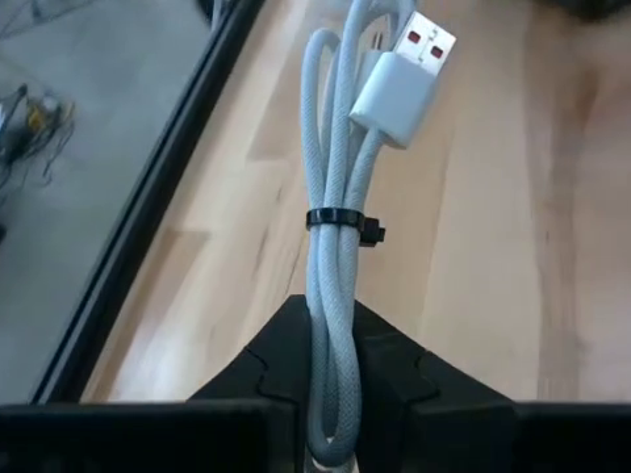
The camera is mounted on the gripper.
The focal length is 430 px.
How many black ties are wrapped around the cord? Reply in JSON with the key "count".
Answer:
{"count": 1}
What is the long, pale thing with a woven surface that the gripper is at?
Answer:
It is a braided USB cable.
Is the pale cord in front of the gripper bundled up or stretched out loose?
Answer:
Bundled up
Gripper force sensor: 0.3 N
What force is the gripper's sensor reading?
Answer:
The gripper's force sensor reads 0.3 N.
hey which is further back, the white plug at pixel x=405, y=66 or the surface at x=484, y=369
Answer:
the surface at x=484, y=369
